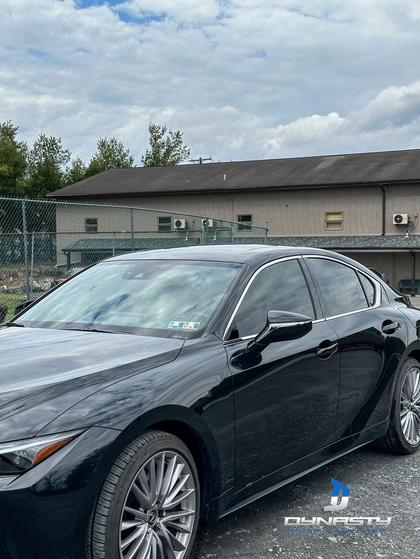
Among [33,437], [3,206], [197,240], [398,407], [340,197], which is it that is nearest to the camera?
[33,437]

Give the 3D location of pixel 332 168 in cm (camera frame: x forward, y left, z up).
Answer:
(3319, -689, 627)

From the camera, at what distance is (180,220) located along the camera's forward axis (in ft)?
108

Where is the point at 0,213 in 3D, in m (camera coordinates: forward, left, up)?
(42.09, 14.94, 4.73)

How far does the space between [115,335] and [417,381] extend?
9.75 ft

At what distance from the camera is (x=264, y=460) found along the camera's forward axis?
131 inches

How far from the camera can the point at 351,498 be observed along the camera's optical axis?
13.1ft

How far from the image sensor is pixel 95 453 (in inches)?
91.4

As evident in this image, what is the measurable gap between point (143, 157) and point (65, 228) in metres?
31.3

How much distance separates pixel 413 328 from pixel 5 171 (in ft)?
178

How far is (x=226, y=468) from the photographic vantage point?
119 inches

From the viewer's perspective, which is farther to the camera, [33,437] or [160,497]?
[160,497]

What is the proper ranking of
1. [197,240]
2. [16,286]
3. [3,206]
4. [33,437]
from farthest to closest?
[3,206] > [197,240] > [16,286] > [33,437]

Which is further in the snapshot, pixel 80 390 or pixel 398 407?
pixel 398 407

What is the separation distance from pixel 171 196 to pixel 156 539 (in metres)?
33.1

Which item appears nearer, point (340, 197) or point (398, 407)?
point (398, 407)

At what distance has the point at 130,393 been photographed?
8.46 ft

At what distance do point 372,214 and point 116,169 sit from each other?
19080mm

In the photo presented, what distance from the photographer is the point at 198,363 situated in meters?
2.98

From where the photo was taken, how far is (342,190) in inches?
1235

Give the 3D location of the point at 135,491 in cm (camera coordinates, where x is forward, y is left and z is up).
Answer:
(253, 32, -91)

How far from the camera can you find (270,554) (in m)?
3.18

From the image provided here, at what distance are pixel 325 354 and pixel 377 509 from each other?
1.06 meters
